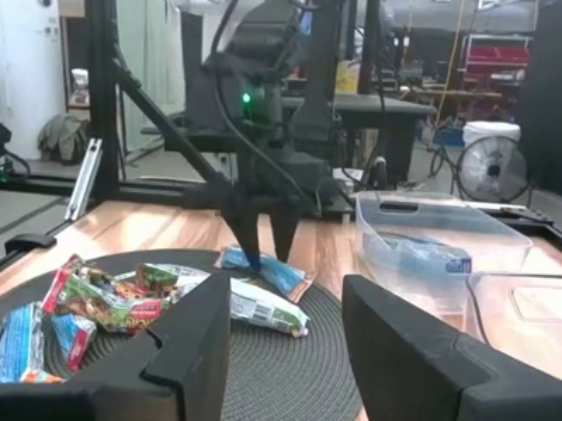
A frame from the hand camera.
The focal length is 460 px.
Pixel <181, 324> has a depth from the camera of 3.0 in.
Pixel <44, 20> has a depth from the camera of 158.1 in.
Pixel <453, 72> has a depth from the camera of 151.9 in.
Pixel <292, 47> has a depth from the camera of 18.9 in.
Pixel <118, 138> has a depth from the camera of 30.7 in.
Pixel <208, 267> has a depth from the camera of 21.9 in.
